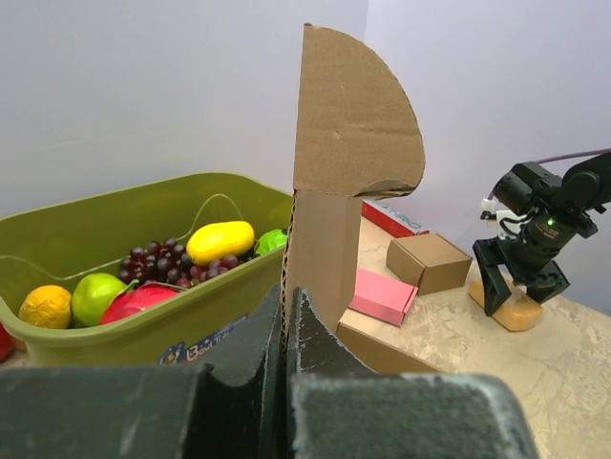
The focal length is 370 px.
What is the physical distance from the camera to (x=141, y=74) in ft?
1.729

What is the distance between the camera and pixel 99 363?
0.315 metres

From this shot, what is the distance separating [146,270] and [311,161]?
1.634 ft

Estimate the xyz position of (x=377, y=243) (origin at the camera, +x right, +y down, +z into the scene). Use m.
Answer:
(0.145, 0.024, 0.822)

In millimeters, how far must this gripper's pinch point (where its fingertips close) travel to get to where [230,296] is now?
269

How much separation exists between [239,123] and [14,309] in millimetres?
444

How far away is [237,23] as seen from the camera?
2.001ft

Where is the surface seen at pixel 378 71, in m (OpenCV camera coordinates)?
(0.021, -0.051, 0.117)

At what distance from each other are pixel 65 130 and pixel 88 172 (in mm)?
63

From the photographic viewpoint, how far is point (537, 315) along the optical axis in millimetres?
594

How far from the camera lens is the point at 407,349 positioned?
541 millimetres

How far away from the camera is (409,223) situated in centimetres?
83.6

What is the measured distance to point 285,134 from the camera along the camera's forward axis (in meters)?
0.794

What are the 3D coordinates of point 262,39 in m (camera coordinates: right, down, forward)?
(-0.088, -0.343, 0.658)

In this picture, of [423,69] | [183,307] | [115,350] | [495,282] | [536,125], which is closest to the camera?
[115,350]

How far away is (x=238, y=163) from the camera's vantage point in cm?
72.4

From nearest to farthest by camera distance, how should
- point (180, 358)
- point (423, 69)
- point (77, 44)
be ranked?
point (180, 358) → point (77, 44) → point (423, 69)

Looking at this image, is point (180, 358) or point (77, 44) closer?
point (180, 358)

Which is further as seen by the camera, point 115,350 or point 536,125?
point 536,125

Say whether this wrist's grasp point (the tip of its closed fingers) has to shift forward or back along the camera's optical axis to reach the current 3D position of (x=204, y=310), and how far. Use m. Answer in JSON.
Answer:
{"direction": "forward", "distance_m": 0.230}

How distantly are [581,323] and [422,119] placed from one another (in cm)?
50.9

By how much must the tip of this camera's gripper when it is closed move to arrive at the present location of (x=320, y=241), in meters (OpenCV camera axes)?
(0.012, -0.021, 0.009)

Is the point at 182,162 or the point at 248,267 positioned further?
the point at 182,162

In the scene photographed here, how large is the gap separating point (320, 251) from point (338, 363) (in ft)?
0.279

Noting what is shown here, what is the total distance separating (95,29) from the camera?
466mm

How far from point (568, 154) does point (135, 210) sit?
0.755 m

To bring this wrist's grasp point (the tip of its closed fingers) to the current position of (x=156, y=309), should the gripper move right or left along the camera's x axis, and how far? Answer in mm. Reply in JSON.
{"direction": "left", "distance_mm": 128}
